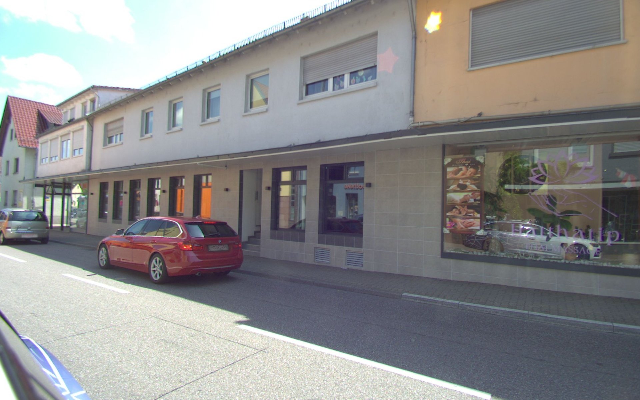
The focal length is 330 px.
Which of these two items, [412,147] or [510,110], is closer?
[510,110]

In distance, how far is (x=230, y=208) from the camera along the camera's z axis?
1161 centimetres

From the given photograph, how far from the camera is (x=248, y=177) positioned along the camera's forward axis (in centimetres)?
1168

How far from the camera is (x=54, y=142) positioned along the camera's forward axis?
2352 cm

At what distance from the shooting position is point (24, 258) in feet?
34.4

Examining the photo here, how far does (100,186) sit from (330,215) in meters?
15.5

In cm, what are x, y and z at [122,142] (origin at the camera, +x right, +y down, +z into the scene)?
(-1029, -294, 1774)

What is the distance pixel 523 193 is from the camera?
815cm

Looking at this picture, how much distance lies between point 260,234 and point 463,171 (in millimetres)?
7245

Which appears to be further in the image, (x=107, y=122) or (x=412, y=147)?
(x=107, y=122)

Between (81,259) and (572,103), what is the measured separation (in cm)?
1342

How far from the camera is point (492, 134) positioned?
262 inches

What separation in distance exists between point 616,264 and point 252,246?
6808 millimetres

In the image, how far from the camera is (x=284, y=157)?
9.96m

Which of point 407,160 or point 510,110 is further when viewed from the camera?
point 407,160

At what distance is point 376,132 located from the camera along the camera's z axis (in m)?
6.82

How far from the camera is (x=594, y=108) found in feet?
19.4

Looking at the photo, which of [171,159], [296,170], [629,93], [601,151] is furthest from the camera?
[171,159]

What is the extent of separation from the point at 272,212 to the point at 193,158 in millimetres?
3099

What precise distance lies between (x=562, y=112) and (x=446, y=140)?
2064mm

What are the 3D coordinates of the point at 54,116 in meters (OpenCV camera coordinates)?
(-25.63, -7.87, 32.67)

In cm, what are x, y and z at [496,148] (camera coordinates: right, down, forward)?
(418, -113, 767)

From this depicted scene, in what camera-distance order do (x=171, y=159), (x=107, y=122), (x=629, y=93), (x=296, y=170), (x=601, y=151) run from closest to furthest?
(x=629, y=93), (x=601, y=151), (x=296, y=170), (x=171, y=159), (x=107, y=122)
